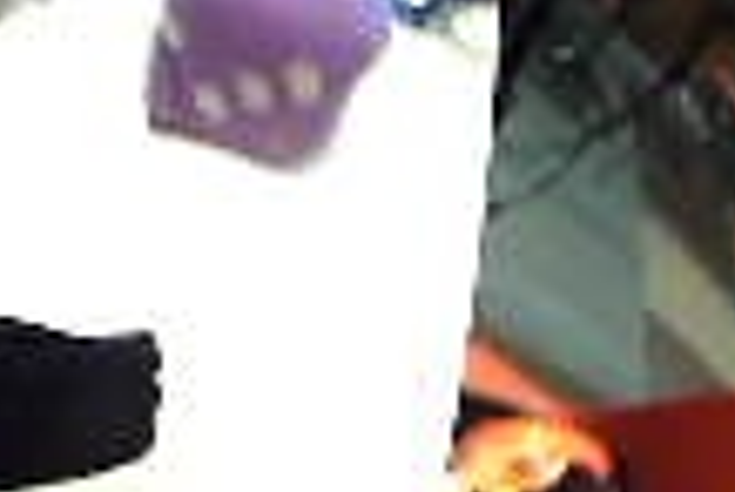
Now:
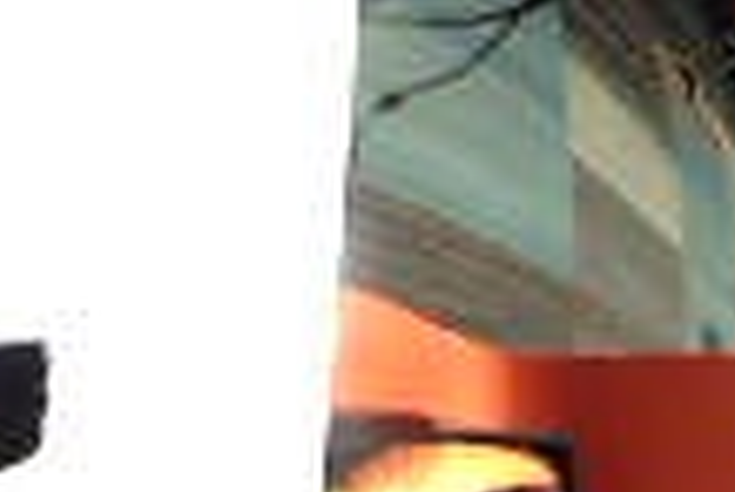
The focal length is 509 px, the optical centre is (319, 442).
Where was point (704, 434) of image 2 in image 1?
[734, 457]
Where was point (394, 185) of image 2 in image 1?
[490, 315]
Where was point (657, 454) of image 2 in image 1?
[697, 478]
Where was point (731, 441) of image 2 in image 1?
out of view
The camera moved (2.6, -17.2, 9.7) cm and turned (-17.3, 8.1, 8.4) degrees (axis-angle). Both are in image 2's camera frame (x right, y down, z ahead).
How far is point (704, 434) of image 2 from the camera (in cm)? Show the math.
Match in image 1: (734, 457)
Lens distortion: too large to triangulate
Depth ≈ 36.5 cm
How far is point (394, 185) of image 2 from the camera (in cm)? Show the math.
Match in image 1: (490, 315)
Lens distortion: too large to triangulate
Depth ≈ 104.4 cm
